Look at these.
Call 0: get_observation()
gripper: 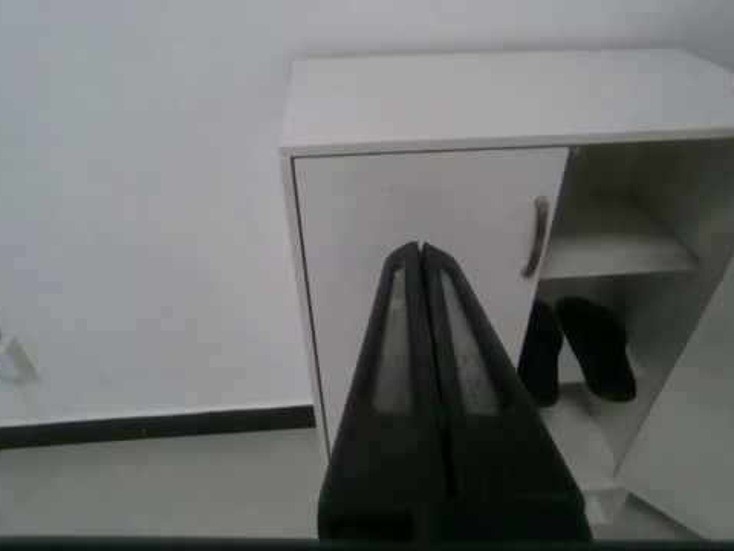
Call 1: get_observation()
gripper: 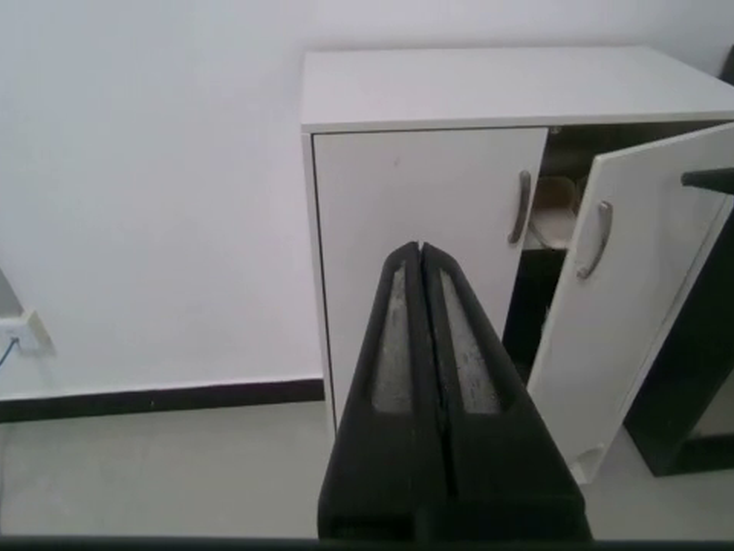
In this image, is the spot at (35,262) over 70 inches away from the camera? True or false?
False

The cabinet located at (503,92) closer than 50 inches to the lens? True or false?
True

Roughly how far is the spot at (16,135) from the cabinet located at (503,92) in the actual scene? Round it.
28 inches

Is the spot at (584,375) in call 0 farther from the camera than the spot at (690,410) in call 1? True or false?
False

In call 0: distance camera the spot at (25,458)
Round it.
43 inches

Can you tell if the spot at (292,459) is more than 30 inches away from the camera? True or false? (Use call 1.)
True

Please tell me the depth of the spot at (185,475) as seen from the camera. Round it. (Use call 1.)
42 inches

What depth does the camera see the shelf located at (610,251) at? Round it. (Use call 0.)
26 inches

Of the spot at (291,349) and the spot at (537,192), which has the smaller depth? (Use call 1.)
The spot at (537,192)

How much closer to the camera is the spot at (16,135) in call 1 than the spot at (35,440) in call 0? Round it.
12 inches

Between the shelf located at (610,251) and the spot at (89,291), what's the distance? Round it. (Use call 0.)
32 inches

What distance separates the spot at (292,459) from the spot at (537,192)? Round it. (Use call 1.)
29 inches

